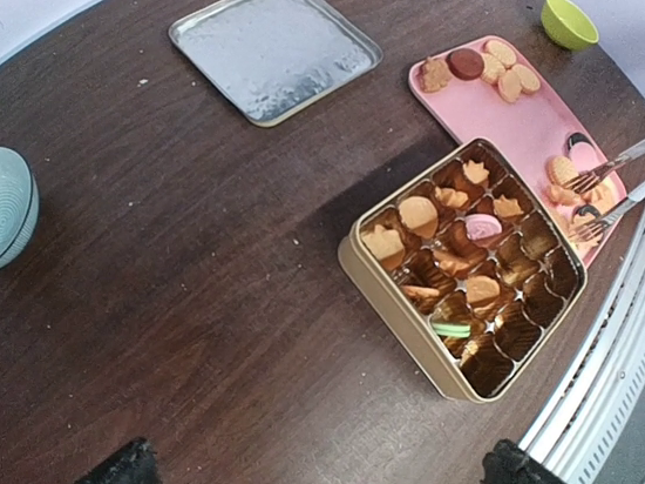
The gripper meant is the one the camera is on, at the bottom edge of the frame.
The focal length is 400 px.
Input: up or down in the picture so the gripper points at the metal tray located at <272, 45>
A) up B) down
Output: A)
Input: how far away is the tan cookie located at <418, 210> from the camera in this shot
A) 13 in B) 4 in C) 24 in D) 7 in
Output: A)
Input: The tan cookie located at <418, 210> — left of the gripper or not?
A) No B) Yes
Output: A)
